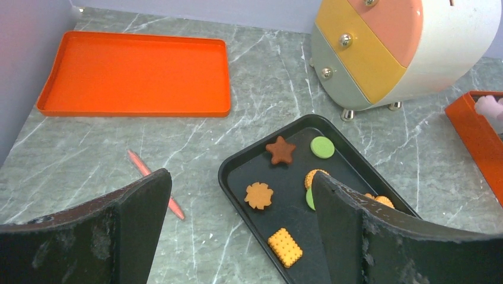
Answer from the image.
- from the fingertips to the green round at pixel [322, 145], what's the x, y, z offset in centimetres? axes are x right, y down, z forward.
= 13.7, -1.5, 31.9
